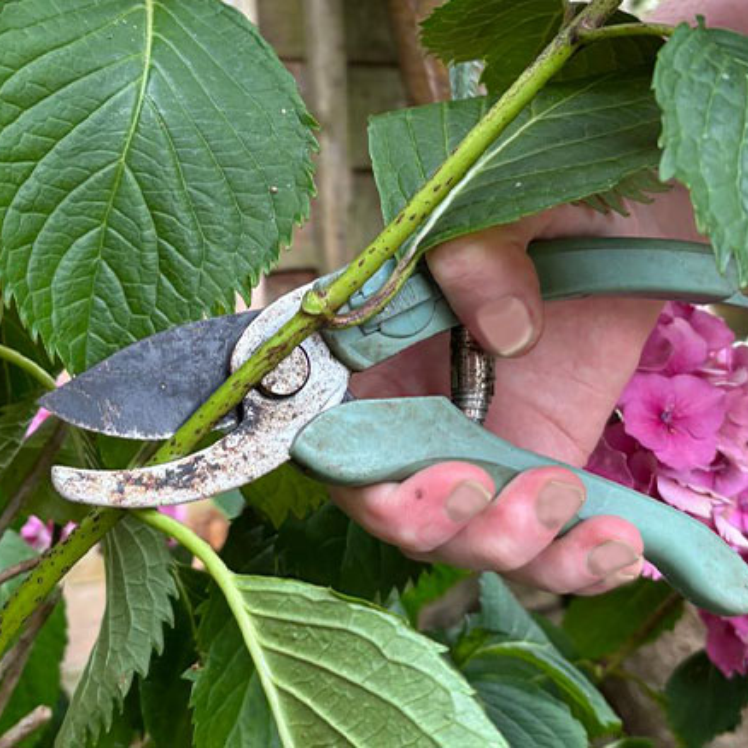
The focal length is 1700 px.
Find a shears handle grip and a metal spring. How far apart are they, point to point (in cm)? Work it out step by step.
Shears handle grip: pixel (461, 439), depth: about 48.0 cm
Metal spring: pixel (470, 374), depth: about 50.2 cm
Difference in the image plane: about 1.9 cm
Depth difference = 50.2 - 48.0 = 2.2 cm
Total distance = sqrt(difference in the image plane^2 + depth difference^2) = sqrt(1.9^2 + 2.2^2) = 2.9 cm
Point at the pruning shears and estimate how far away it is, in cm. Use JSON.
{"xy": [385, 429], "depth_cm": 46.9}
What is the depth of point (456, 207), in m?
0.435
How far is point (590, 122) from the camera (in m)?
0.441
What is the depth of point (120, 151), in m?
0.428
